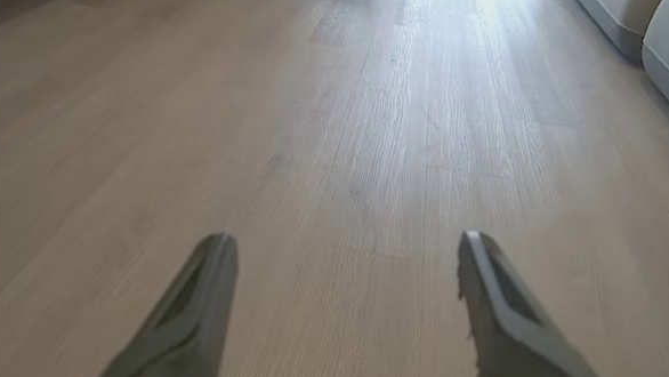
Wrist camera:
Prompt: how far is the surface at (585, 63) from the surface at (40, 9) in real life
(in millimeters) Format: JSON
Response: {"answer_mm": 1721}

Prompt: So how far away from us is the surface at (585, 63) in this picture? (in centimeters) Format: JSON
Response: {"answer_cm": 179.6}

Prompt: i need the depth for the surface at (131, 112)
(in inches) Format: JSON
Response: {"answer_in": 48.4}

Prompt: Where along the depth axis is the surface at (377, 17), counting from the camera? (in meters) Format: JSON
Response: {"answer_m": 1.980}

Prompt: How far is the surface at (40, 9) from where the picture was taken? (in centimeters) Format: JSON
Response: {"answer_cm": 171.6}

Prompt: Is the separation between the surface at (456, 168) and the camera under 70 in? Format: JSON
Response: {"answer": true}

